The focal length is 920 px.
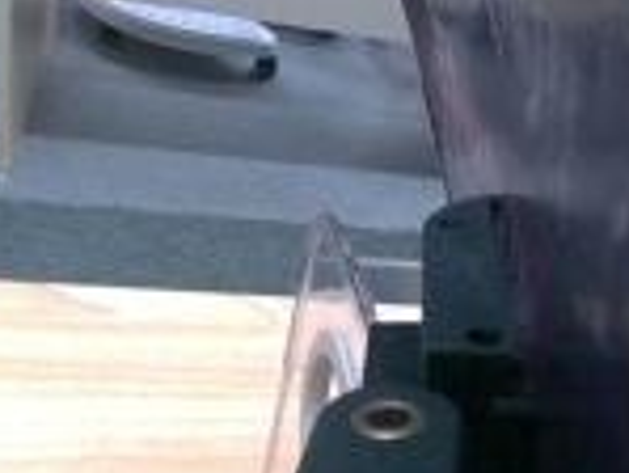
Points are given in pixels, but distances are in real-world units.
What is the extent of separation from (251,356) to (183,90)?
153.5 centimetres

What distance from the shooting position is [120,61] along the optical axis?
1923 mm

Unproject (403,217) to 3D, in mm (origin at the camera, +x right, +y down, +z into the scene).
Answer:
(163, -35, 1645)

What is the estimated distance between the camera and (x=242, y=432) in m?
0.36

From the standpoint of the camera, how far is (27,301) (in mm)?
401

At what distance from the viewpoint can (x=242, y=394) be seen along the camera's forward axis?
1.243ft

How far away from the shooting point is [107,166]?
5.277ft

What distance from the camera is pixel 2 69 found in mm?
1424

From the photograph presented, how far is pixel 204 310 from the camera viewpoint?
0.42 m

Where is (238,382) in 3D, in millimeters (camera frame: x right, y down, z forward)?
(-30, 59, 383)

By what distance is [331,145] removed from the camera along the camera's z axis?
1.81 m

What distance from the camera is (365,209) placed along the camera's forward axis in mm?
1642

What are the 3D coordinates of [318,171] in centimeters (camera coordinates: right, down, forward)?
(1.3, -12.2, 171.9)
